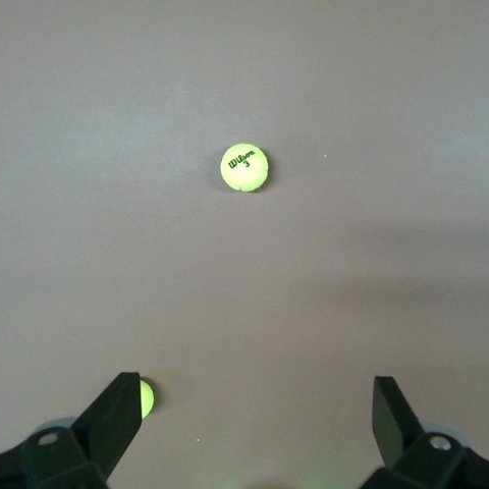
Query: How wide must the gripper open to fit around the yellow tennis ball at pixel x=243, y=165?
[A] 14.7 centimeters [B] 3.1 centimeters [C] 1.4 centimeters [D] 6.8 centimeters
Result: [D]
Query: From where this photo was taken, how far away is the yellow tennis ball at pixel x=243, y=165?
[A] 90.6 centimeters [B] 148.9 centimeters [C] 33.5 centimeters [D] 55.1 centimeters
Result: [D]
